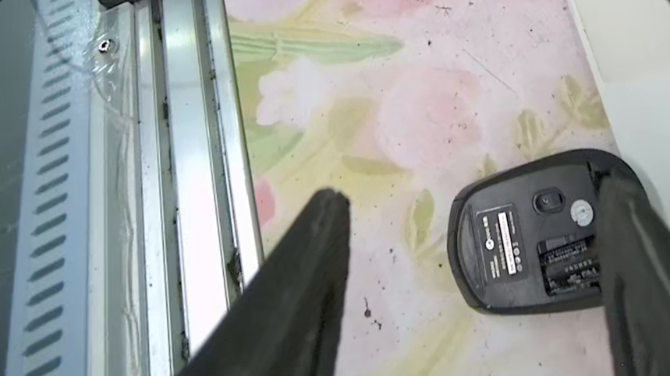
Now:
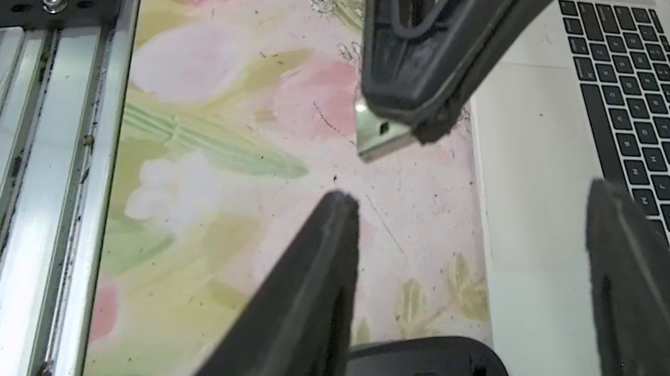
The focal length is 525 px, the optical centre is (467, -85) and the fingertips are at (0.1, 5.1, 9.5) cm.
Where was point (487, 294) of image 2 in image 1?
[602, 105]
